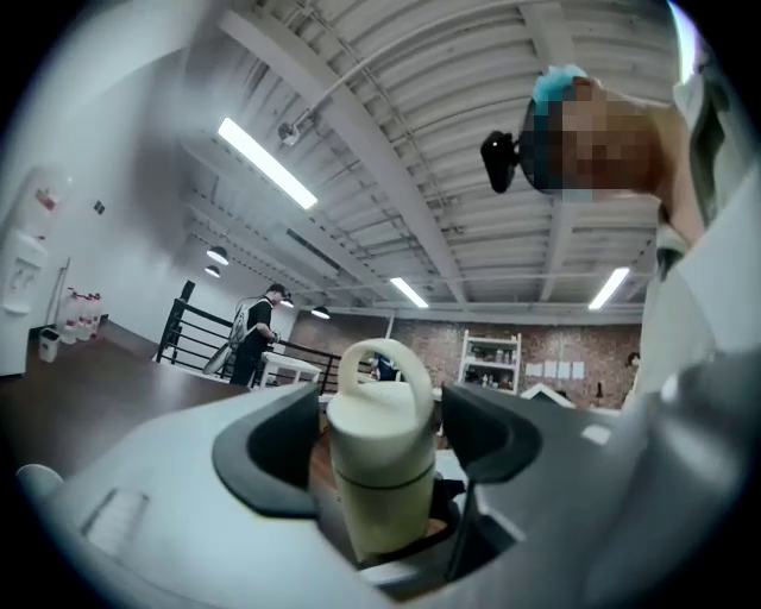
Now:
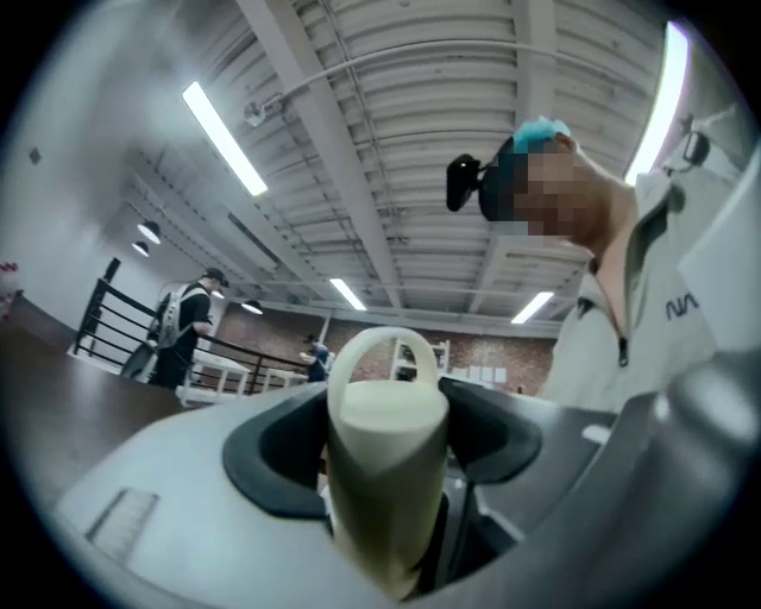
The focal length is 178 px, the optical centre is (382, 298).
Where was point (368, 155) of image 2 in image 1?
[406, 149]
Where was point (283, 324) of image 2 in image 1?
[351, 326]
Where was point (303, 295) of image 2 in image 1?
[366, 298]
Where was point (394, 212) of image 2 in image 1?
[444, 202]
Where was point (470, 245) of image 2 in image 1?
[531, 225]
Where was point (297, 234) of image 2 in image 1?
[353, 240]
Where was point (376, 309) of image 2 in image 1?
[439, 306]
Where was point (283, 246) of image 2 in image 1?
[342, 253]
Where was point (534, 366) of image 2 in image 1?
[614, 359]
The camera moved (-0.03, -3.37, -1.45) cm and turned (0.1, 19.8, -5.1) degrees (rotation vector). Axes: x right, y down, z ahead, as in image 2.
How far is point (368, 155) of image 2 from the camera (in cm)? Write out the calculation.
Match in image 1: (406, 149)
Lens distortion: too large to triangulate
Depth: about 145.7 cm
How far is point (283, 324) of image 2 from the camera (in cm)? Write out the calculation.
Match in image 1: (351, 326)
Lens distortion: small
With the camera's turn undone = (351, 326) rotated by (-0.1, -19.8, 5.1) degrees = (278, 324)
Parallax in x = 278 - 283 = -5 px, too small to triangulate
Depth: about 466.0 cm
